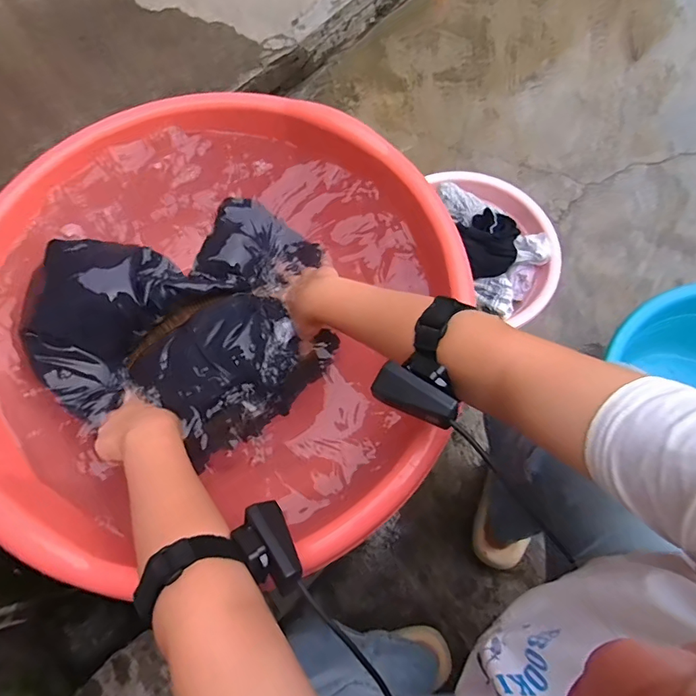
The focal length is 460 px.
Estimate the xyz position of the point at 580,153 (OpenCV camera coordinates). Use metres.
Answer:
(0.555, -0.464, 1.107)

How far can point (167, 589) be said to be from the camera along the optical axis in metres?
0.320

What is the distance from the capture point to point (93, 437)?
512 mm

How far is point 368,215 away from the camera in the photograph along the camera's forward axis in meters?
0.582

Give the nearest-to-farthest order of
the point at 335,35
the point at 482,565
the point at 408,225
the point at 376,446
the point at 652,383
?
1. the point at 652,383
2. the point at 376,446
3. the point at 408,225
4. the point at 482,565
5. the point at 335,35

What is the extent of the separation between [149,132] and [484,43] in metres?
1.012

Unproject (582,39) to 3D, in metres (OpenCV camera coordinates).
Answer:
(0.622, -0.820, 1.233)

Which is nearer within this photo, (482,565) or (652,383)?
(652,383)

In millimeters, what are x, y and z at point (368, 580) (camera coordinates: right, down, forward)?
(36, 400, 797)

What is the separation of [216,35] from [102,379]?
0.881 meters

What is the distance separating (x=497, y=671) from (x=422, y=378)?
206 mm

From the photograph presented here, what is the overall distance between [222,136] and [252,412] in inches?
14.30

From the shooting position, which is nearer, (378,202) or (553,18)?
(378,202)

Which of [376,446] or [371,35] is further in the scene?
[371,35]

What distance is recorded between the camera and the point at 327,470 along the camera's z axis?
19.31 inches

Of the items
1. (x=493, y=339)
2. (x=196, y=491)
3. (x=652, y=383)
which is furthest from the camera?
(x=196, y=491)

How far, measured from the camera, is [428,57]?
3.892 ft

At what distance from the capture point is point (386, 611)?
782mm

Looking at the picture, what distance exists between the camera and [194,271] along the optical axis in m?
0.571

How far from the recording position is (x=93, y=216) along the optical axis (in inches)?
22.27

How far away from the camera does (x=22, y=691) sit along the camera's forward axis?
0.545 metres

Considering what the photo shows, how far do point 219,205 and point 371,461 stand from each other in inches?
14.50

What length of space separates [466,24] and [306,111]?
940 mm
